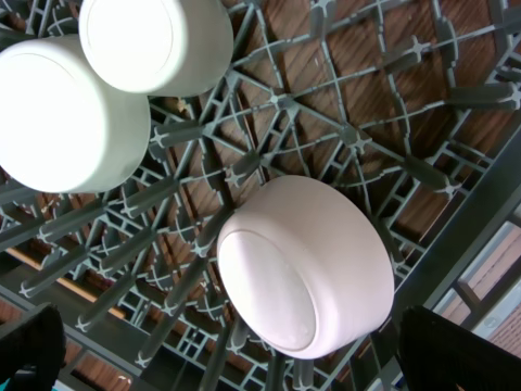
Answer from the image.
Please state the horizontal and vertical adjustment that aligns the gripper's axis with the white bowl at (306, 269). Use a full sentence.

The sideways and vertical offset from the gripper's axis to the white bowl at (306, 269) is 3.9 cm right and 4.1 cm down.

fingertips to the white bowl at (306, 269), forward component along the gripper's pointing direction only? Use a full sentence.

The remaining forward travel before the fingers are even with the white bowl at (306, 269) is 7.9 cm.

